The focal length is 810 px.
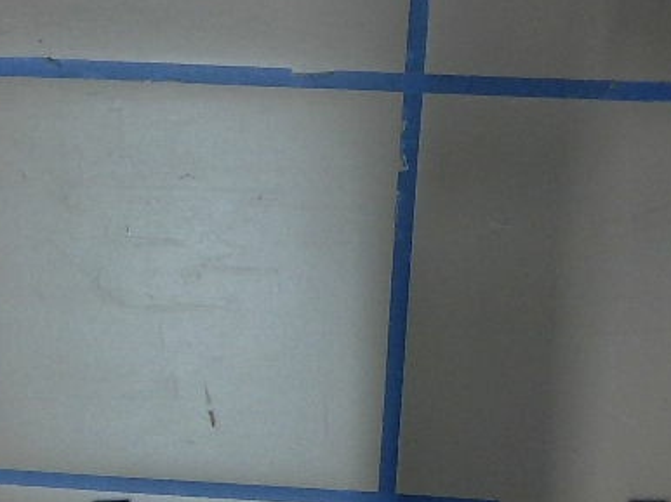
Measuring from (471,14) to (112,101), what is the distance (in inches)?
7.64

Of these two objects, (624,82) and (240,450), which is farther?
(240,450)

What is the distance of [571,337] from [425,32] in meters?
0.184

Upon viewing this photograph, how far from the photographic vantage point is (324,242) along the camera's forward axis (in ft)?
1.445

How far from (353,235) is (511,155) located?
0.094 m

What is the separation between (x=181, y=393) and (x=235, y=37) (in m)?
0.202

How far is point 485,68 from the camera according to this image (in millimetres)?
418

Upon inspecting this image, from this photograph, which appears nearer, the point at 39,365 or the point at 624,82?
the point at 624,82

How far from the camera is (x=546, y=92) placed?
0.420 metres

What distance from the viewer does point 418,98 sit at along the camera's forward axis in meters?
0.422

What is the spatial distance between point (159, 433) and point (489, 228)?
0.222m

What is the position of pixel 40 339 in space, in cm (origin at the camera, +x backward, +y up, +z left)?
(-45.7, -5.1, 16.8)

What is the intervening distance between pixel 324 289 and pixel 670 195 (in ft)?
0.625

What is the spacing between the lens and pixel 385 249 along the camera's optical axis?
44.1 centimetres

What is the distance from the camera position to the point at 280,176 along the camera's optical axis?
43.3cm

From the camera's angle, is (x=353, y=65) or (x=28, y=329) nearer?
(x=353, y=65)

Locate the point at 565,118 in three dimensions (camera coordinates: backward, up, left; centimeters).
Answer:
(-42.3, 6.9, -12.0)

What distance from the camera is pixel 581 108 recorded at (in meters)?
0.422

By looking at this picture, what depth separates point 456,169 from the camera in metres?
0.430

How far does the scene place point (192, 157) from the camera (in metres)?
0.432

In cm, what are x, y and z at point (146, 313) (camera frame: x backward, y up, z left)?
(-45.2, -3.5, 10.6)
